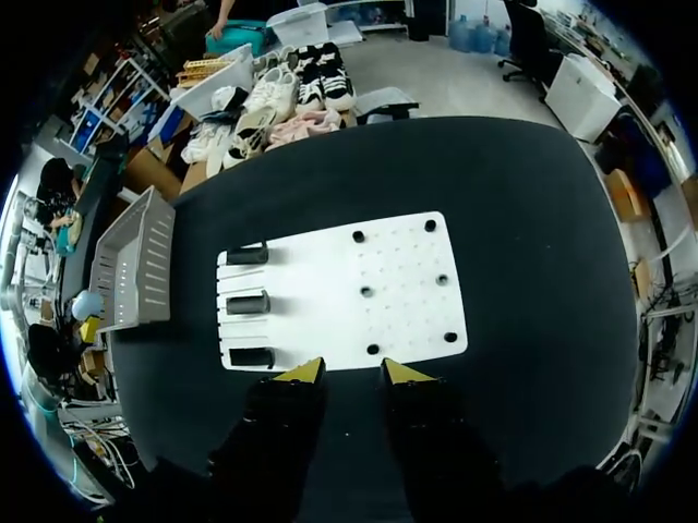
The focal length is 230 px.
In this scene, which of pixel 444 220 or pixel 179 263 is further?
pixel 179 263

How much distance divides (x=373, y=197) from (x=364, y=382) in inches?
8.55

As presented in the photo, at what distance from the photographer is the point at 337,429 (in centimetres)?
22.4

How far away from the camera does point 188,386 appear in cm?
26.4

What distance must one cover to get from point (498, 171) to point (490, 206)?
66 millimetres

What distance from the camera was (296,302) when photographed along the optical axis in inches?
9.94

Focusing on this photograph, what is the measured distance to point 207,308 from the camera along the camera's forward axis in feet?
0.924

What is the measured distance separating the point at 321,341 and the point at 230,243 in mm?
192

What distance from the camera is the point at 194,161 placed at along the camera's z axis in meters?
0.691

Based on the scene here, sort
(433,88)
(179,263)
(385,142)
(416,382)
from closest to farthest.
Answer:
(416,382) < (385,142) < (179,263) < (433,88)

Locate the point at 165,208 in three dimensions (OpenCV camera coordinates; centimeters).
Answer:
(-35.1, -12.1, 30.9)

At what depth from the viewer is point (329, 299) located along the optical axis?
247 millimetres

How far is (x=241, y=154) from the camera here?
0.588m

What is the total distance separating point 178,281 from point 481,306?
0.443 metres

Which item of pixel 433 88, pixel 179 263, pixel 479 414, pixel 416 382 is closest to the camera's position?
pixel 416 382

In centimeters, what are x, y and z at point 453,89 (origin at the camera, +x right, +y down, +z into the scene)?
(76.5, -141.9, 122.6)

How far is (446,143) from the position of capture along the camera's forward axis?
273 millimetres

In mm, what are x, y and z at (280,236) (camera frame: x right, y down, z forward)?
(-93, -47, 282)

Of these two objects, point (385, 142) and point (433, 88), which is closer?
point (385, 142)

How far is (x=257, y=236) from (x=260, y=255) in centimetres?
5.2

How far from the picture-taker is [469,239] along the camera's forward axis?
0.242 meters

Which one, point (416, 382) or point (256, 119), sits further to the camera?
point (256, 119)

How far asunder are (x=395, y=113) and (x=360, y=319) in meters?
1.099
